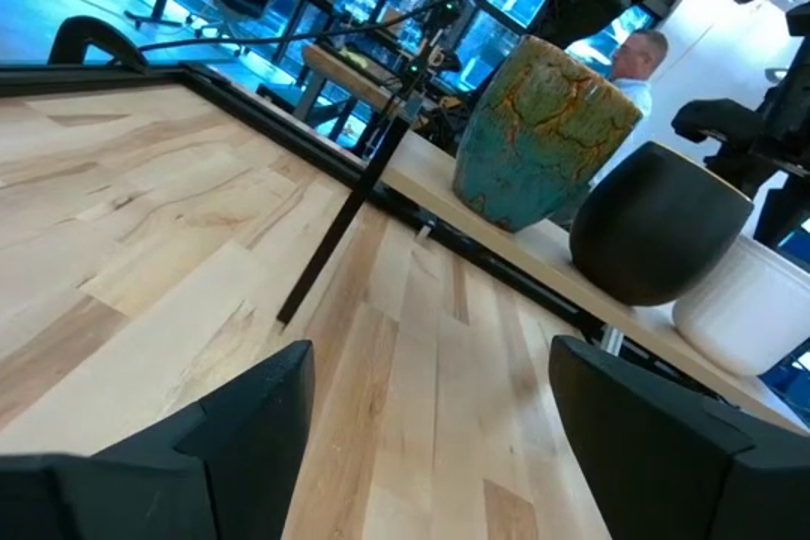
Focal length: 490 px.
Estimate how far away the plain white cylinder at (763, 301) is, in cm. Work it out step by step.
Actual span ≈ 9.3 cm
Edges: (709, 358), (796, 267)
Span in the image = √((796 − 709)² + (358 − 267)²) = 126 px
Depth = focal length × actual span ÷ span in the image = 490 × 9.3 ÷ 126 = 36.2 cm
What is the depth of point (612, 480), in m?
0.082
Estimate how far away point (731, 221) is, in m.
0.343
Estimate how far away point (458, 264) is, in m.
0.732
